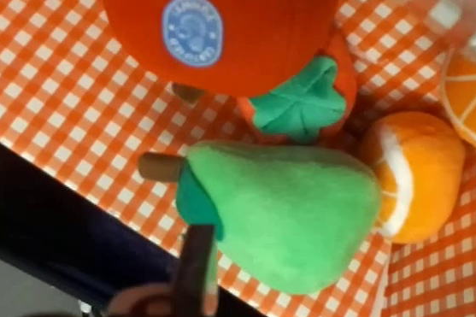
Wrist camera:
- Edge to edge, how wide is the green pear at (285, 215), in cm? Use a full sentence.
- The width of the green pear at (285, 215) is 6.0cm.
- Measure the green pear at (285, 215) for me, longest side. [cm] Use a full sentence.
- From one end to the other, the green pear at (285, 215) is roughly 8.5cm.
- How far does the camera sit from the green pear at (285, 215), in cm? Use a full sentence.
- The green pear at (285, 215) has a depth from the camera of 25.2cm.
